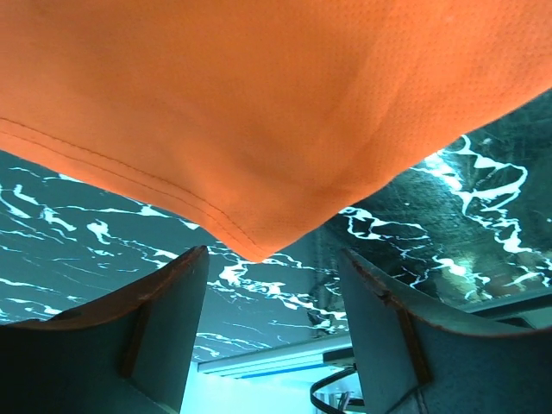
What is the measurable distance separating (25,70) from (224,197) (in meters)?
0.076

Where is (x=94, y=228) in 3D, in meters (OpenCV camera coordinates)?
(-0.091, 0.009, 0.166)

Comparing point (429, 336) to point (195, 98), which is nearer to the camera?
point (429, 336)

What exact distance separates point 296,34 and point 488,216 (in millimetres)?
123

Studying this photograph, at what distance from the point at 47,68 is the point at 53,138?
28mm

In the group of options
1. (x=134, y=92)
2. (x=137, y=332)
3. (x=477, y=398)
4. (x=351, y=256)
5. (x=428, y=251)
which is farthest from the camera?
(x=428, y=251)

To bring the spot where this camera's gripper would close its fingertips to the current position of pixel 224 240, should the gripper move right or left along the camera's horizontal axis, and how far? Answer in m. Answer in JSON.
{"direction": "left", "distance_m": 0.022}

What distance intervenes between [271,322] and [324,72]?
0.773 feet

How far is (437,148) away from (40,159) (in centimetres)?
13.6

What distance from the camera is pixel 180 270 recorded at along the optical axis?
109mm

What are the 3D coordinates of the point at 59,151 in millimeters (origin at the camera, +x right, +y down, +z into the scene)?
(-77, -21, 118)

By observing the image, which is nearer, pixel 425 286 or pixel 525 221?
pixel 525 221

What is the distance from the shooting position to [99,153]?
0.393 ft

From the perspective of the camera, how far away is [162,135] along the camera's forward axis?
0.114m

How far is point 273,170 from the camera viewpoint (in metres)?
0.125

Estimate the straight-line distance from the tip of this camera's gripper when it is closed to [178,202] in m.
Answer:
0.046

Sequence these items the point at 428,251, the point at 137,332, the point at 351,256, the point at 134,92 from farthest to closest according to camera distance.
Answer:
the point at 428,251
the point at 351,256
the point at 134,92
the point at 137,332

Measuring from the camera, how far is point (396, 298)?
3.41 inches

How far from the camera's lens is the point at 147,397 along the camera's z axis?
80 mm

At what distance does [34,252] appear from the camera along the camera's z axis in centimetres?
18.7

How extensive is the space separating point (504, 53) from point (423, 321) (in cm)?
6.8

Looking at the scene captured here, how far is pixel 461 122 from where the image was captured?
0.307ft

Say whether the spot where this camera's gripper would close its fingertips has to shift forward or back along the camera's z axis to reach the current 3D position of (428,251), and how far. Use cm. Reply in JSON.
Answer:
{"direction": "forward", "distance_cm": 3.1}

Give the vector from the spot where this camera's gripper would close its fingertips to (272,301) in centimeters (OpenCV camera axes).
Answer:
(-0.2, 4.7, 9.5)

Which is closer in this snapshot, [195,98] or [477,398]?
[477,398]

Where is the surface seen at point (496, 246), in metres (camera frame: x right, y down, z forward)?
(0.115, 0.019, 0.175)

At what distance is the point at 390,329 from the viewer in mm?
83
